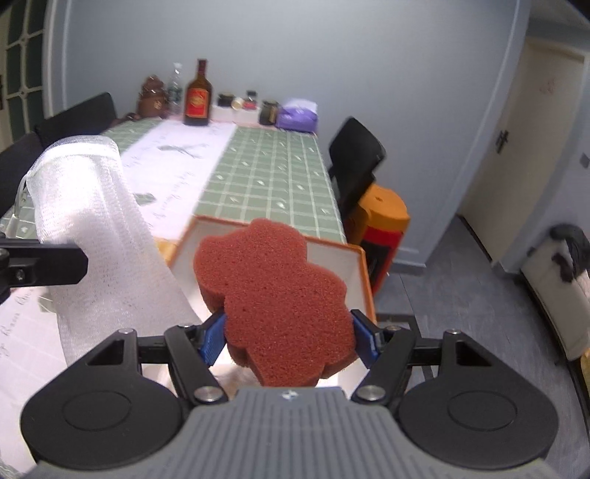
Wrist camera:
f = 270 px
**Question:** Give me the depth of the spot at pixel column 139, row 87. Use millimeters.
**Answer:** It's roughly 901 millimeters from the lens.

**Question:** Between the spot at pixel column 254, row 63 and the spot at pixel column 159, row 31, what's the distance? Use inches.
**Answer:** About 17.2 inches apart.

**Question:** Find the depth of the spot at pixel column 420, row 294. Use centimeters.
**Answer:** 154.8 centimeters.

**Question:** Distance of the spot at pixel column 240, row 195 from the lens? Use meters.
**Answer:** It's roughly 0.595 meters from the lens.

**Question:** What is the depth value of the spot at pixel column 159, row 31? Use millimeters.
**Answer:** It's roughly 753 millimeters from the lens.

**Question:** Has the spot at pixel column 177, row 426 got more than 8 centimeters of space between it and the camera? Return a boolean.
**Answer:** false

